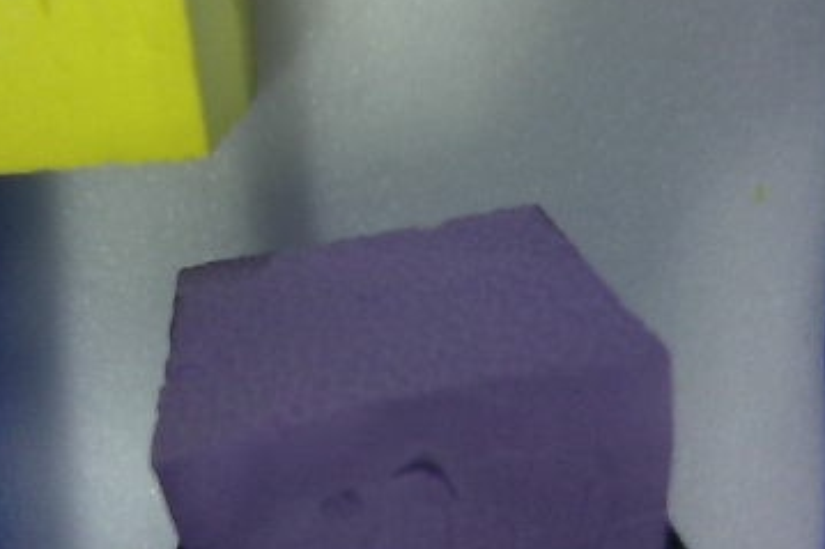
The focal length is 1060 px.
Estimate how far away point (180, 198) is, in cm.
22.5
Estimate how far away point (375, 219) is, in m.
0.227
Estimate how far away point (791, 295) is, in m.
0.225
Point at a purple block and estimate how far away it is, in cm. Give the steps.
Pixel: (414, 444)
Opposite edges: (155, 464), (667, 464)
Apparent size = 667 - 155 = 512 px
Real size ≈ 5.8 cm
Depth = focal length · real size / apparent size = 1060 · 5.8 / 512 = 12.0 cm
